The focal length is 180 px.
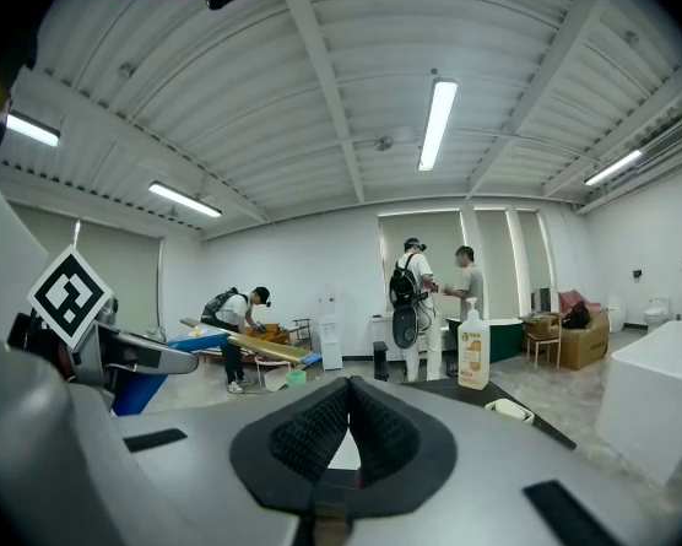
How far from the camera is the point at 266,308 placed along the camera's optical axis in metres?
3.546

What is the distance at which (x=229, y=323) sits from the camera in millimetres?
2001

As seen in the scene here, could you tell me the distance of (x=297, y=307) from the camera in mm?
3428

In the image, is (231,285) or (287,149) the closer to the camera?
(287,149)

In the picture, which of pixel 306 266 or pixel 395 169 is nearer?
pixel 395 169

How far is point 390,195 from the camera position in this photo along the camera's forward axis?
3.125 meters

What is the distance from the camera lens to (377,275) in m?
3.234

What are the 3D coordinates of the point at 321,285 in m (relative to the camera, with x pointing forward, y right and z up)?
(3.390, -0.350, -0.225)

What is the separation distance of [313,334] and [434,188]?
3463 millimetres

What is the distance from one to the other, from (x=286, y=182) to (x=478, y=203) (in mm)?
3564

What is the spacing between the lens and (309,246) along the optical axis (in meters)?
3.540

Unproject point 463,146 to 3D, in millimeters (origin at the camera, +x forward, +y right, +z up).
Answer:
(2029, 1656, 1779)

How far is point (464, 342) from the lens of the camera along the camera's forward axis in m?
0.534

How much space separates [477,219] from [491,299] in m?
1.566

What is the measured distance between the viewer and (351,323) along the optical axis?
10.519ft

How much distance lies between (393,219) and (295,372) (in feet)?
10.814

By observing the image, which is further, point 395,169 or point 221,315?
point 395,169

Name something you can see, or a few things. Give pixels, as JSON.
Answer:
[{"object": "squeegee", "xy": [248, 344]}]
